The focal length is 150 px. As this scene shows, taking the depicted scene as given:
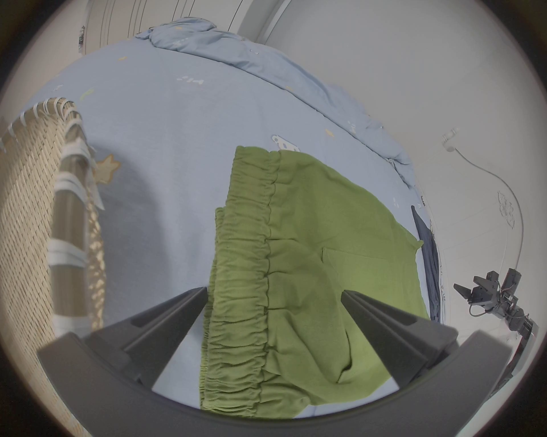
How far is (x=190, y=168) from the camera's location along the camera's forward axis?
129 mm

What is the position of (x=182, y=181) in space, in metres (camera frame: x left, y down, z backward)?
(0.084, -0.034, -0.120)

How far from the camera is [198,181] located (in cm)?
12.8

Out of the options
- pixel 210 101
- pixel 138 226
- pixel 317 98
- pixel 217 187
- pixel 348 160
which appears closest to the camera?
pixel 138 226

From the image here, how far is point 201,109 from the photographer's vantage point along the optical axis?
16.7 centimetres

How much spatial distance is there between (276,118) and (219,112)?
106 millimetres

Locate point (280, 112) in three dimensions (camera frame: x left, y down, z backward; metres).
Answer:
(-0.014, -0.213, -0.255)

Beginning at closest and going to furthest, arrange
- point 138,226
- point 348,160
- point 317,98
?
point 138,226 < point 348,160 < point 317,98

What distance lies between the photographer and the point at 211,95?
7.48 inches

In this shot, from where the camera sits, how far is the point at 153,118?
127mm

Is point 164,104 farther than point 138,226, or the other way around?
point 164,104

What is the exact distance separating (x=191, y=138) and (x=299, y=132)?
194 mm

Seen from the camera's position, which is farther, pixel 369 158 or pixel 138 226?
pixel 369 158

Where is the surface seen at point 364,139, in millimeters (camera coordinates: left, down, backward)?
(-335, -289, -446)

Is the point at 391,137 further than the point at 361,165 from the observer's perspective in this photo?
Yes

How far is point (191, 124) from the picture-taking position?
149 mm

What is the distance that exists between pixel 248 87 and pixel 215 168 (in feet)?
0.850

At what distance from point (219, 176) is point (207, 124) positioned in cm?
8.8

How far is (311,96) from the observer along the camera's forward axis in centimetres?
36.4

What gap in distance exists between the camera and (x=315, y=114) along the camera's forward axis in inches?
13.61

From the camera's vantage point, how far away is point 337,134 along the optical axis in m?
0.355

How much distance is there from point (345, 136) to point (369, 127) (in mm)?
204

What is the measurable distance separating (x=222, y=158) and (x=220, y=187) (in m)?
0.040
